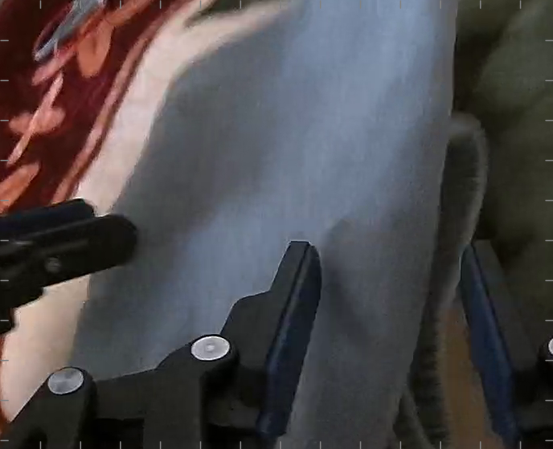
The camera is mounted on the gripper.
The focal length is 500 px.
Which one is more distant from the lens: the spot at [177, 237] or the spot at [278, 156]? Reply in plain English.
The spot at [177, 237] is further away.
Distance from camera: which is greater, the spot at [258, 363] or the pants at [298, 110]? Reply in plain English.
It's the pants at [298, 110].
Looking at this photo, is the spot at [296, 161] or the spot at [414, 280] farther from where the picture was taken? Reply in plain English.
The spot at [296, 161] lies farther out.
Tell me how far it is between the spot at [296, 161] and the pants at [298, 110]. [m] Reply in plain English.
It comes to 0.020 metres.
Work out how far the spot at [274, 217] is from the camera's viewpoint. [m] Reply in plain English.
I'd say 0.151 metres.
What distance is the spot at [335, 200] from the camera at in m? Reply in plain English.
Its depth is about 0.135 metres.
